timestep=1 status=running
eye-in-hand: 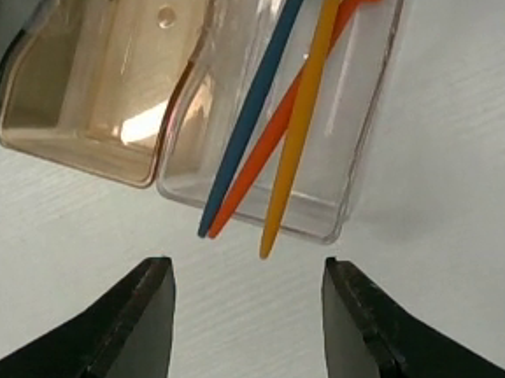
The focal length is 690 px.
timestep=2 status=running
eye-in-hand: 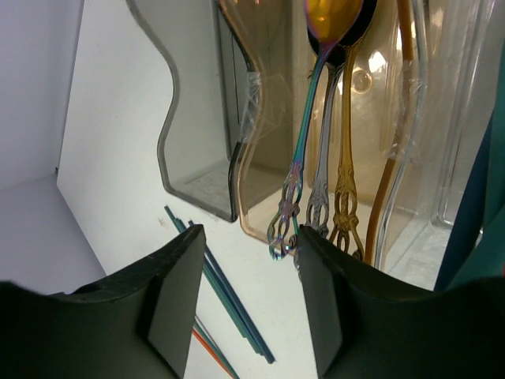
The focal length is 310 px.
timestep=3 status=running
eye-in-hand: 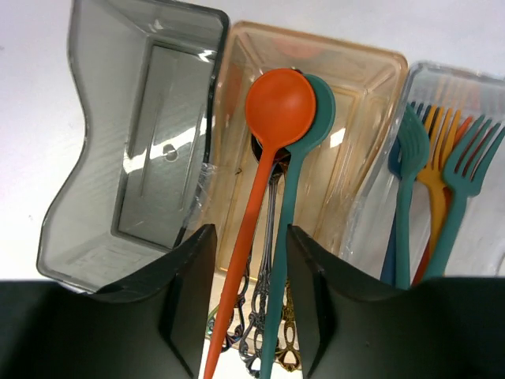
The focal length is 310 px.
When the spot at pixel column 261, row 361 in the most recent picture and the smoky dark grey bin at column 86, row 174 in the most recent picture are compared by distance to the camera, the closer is the spot at pixel column 261, row 361 in the most recent picture.
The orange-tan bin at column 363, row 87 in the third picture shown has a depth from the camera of 19 cm.
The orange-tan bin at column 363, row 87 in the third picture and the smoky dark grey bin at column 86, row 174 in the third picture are 18 cm apart.
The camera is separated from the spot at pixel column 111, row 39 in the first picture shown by 36 cm.
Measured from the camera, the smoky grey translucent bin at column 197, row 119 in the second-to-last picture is 24 cm away.
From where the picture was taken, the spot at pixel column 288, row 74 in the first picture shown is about 32 cm away.
